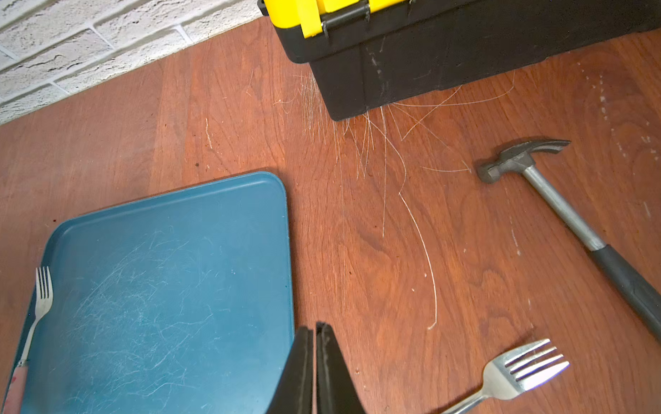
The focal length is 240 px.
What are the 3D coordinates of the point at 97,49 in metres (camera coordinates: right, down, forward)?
(-0.420, -0.265, 0.403)

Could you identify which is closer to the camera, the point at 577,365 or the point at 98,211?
the point at 577,365

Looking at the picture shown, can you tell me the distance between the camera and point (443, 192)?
234mm

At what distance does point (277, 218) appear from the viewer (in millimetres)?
266

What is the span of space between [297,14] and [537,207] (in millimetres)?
235

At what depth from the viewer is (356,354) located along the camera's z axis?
8.39 inches

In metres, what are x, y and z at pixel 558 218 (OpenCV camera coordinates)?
(0.185, 0.009, 0.207)

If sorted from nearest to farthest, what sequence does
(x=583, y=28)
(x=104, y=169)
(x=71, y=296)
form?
1. (x=583, y=28)
2. (x=71, y=296)
3. (x=104, y=169)

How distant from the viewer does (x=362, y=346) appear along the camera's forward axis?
0.214 m

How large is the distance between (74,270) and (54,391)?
13.4 centimetres

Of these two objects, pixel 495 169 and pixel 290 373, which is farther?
pixel 495 169

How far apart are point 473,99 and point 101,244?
1.615 ft

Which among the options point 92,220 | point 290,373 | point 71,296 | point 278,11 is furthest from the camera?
point 92,220

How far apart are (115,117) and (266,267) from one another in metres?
0.411

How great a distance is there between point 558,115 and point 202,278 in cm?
38.6

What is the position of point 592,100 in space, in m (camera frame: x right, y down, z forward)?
(0.232, -0.088, 0.226)

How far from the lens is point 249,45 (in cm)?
37.2

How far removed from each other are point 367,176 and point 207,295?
0.213 m

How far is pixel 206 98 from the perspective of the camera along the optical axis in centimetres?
36.1

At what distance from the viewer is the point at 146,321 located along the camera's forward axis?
0.266 m

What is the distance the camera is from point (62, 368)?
0.897 ft

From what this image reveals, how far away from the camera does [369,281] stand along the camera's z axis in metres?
0.228

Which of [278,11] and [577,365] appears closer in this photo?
[278,11]
